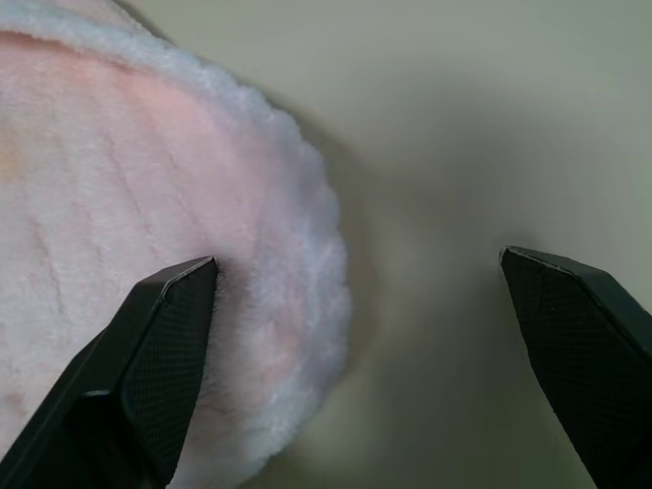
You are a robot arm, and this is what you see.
**How far away from the viewer does the spot at [248, 141] sit?**
0.098 m

**the depth at the spot at [393, 345]?**
0.091 m

**Is the spot at [137, 420] further away from the camera than the spot at [78, 144]? Reply YES or NO.**
NO

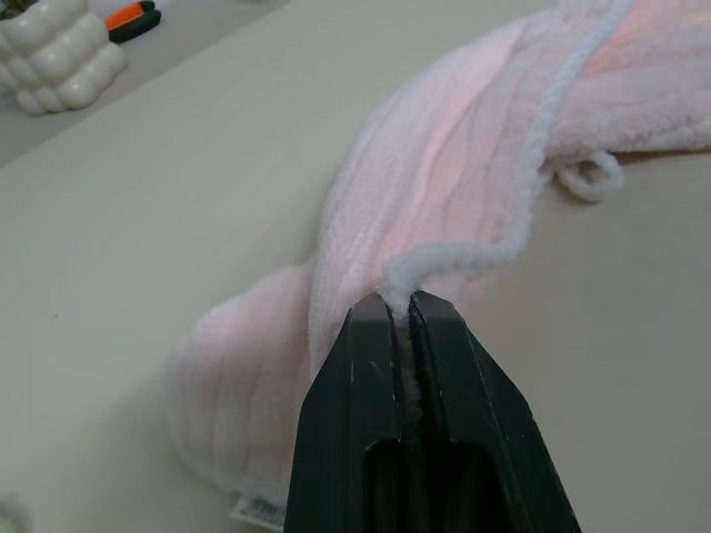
**How far away from the viewer does the spot at [163, 97] sit?**
0.366 m

**the depth at the spot at [449, 280]?**
0.112 m

**Is the spot at [432, 89] further away from the camera than the spot at [169, 22]? Reply YES or NO.**
NO

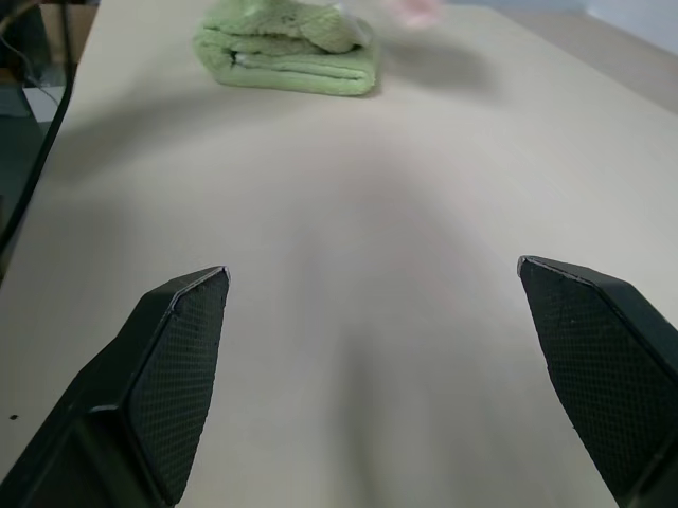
**How far away from the viewer does the spot at [177, 391] sit?**
0.069 m

**the depth at the spot at [601, 283]?**
0.074 m

**Is the spot at [325, 416] further away from the camera than the spot at [602, 458]? Reply YES or NO.**
YES

